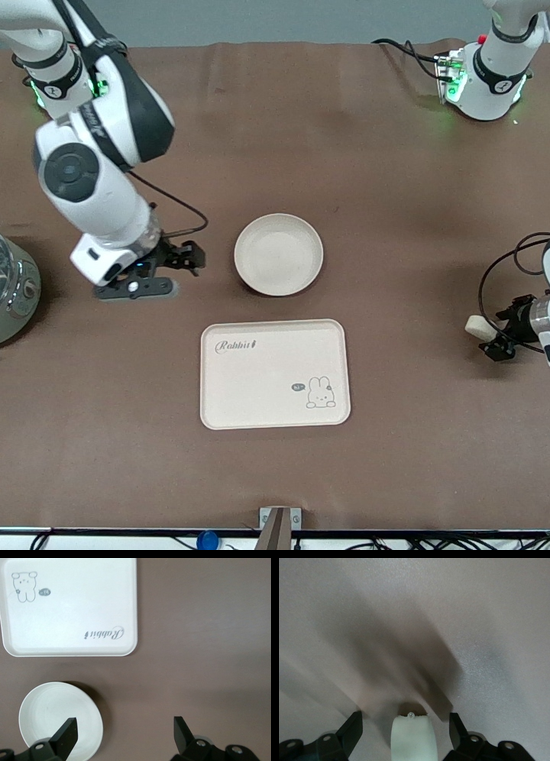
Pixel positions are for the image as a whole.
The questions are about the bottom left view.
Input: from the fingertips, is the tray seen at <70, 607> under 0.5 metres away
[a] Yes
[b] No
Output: [a]
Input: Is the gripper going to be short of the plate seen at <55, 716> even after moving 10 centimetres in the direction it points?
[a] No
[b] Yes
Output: [b]
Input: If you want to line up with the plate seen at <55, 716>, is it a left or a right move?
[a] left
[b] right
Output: [a]
